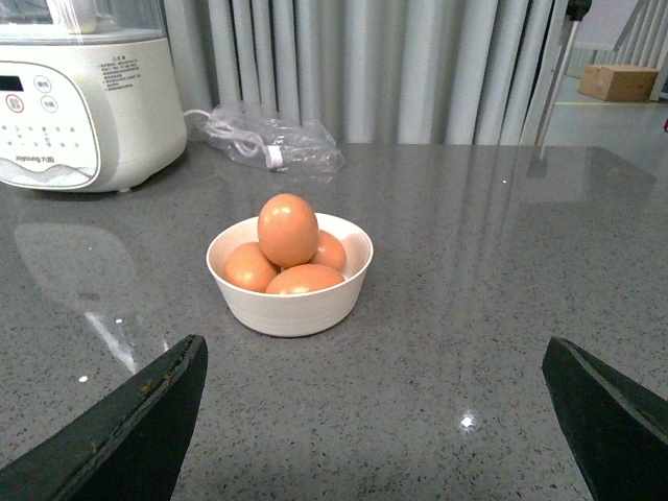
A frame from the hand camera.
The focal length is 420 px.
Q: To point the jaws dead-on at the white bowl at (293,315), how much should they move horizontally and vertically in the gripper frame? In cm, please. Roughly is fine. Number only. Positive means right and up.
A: [-3, -9]
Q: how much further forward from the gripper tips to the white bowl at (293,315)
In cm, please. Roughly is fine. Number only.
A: 13
